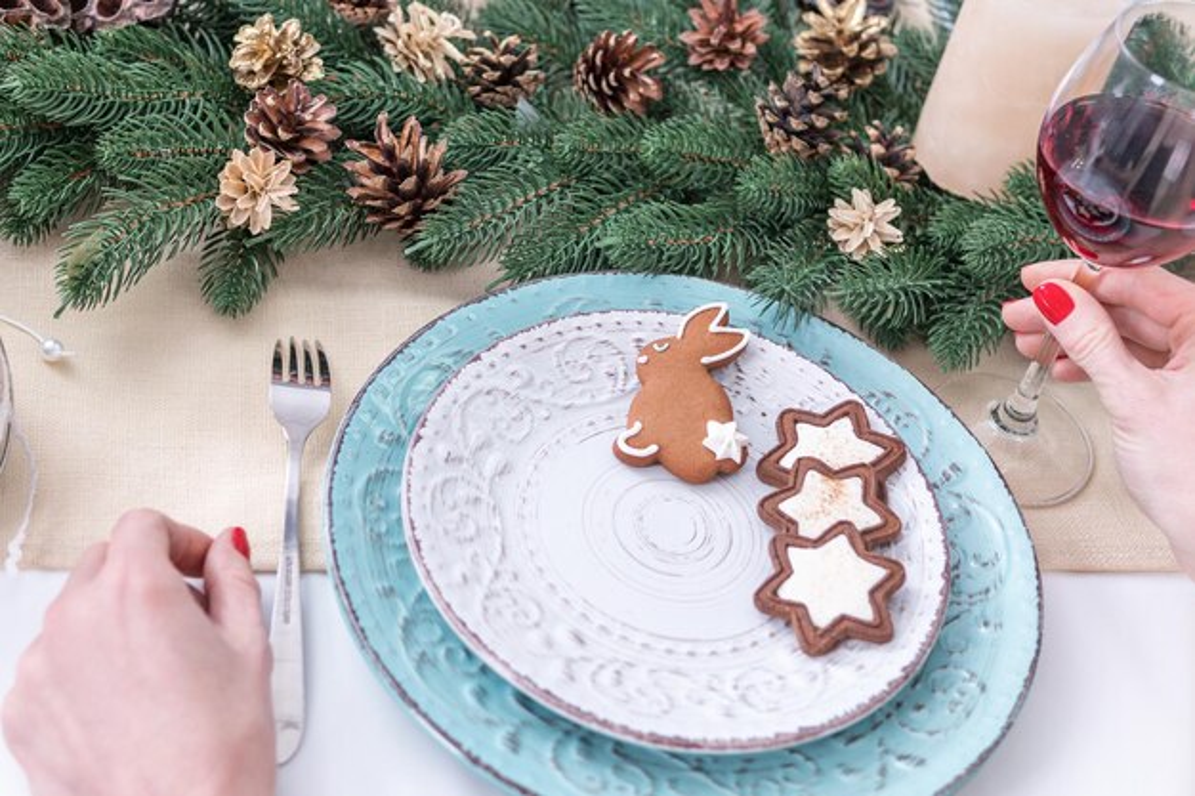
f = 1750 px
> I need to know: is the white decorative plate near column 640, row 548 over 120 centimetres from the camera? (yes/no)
No.
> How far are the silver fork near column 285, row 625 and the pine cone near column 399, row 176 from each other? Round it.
About 24 centimetres.
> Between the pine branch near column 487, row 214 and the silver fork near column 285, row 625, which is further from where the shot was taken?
The pine branch.
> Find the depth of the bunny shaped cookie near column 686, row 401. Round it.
About 73 centimetres.
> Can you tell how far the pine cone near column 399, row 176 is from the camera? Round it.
About 82 centimetres.
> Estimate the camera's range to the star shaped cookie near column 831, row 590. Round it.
About 67 centimetres.
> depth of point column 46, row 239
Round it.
About 82 centimetres.
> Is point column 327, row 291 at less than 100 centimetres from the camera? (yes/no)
Yes.
